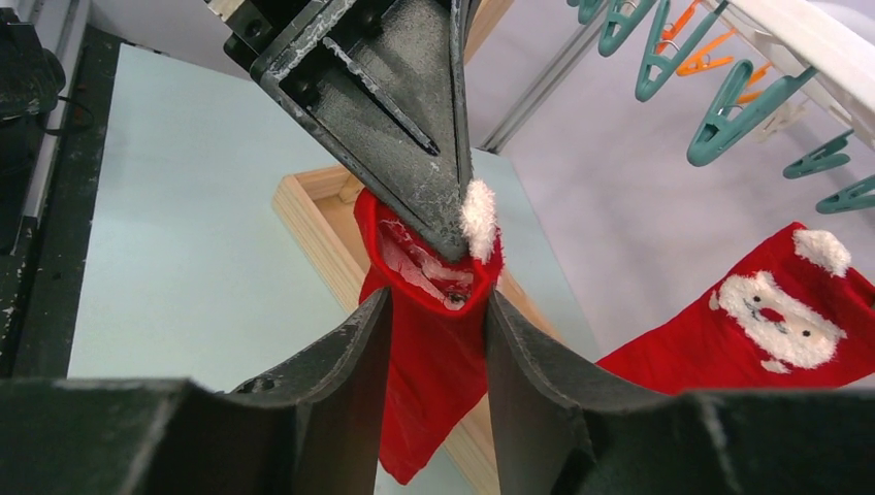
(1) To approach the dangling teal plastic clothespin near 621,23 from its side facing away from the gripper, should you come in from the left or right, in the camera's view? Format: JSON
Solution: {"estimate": "right"}
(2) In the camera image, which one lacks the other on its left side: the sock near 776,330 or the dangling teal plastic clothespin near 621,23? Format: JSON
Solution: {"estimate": "the dangling teal plastic clothespin"}
